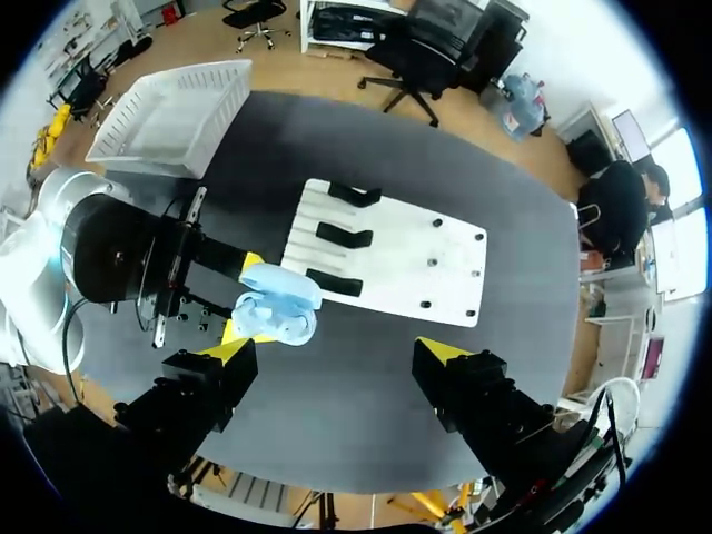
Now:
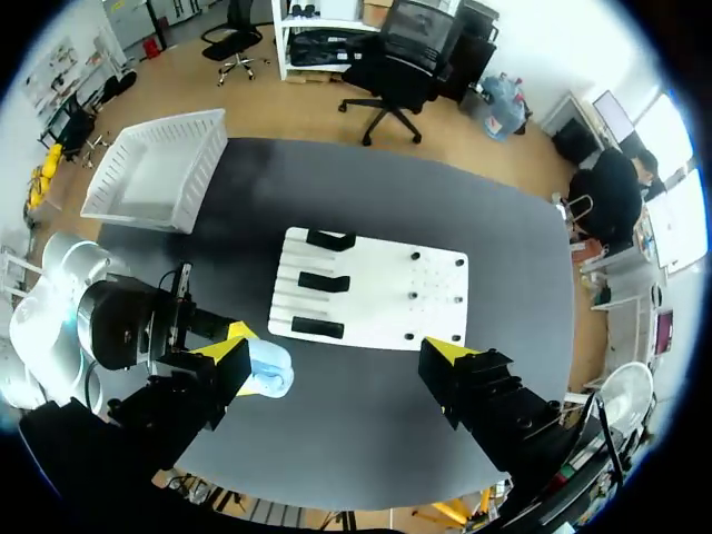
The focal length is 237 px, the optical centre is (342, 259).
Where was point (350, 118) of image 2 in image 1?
[369, 95]
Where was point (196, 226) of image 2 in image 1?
[208, 172]
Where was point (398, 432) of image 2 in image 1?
[403, 408]
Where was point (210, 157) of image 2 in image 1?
[231, 105]
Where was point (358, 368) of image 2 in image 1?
[370, 334]
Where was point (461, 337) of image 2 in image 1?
[475, 313]
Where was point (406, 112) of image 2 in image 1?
[426, 96]
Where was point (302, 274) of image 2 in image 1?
[321, 224]
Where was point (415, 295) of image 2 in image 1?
[435, 262]
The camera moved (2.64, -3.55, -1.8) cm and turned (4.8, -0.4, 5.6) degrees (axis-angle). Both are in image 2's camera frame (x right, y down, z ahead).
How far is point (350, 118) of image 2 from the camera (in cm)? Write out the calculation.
Match in image 1: (369, 95)
Lens distortion: too large to triangulate
Depth: about 138.9 cm
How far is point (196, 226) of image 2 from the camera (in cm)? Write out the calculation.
Match in image 1: (208, 172)
Lens distortion: too large to triangulate
Depth: about 35.3 cm
